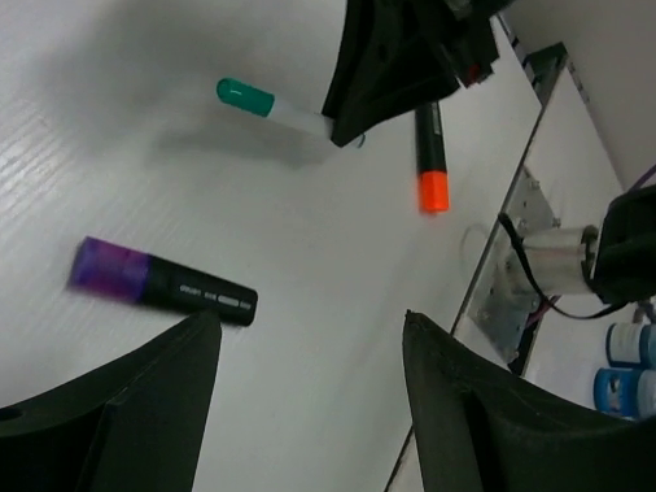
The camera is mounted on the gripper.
* **camera depth of the purple highlighter near (112, 271):** 25.1 cm
* **viewer distance to the orange highlighter near (432, 168):** 43.6 cm
* **the purple highlighter near (112, 271) grasp width:** 2.5 cm
* **the purple highlighter near (112, 271) longest visible dimension:** 10.3 cm
